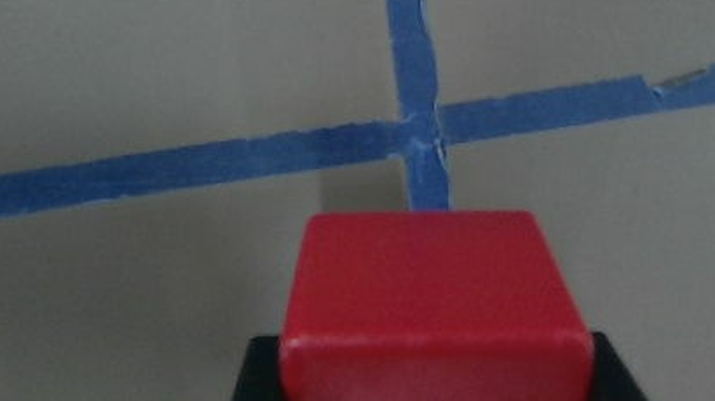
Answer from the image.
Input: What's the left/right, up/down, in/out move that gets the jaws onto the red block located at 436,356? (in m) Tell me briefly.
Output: Travel 0.000 m to the right, 0.015 m up and 0.023 m back.
